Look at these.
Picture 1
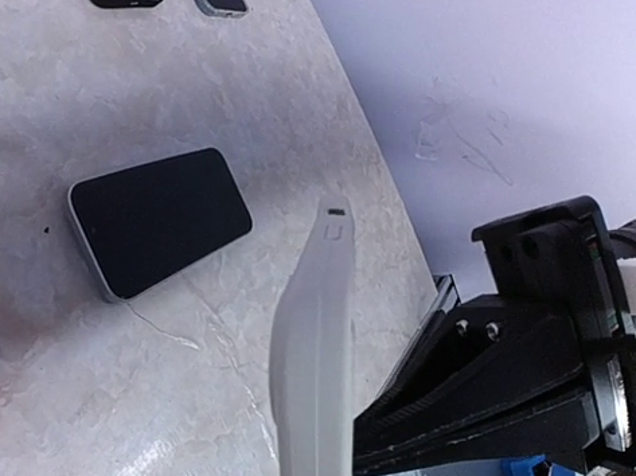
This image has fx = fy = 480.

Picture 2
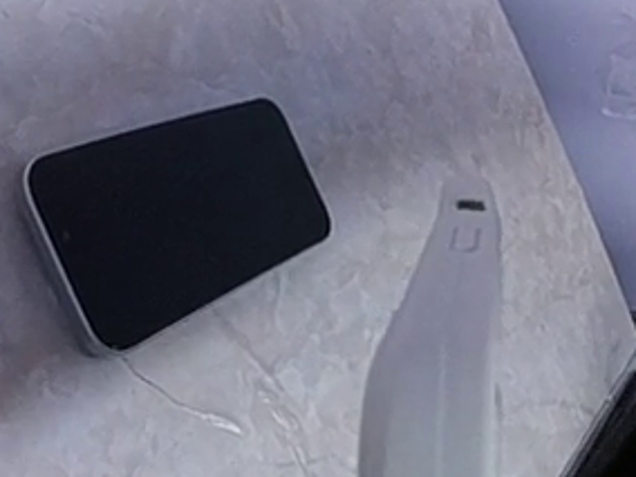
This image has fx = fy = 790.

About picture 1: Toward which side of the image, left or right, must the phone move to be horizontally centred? right
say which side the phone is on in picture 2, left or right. left
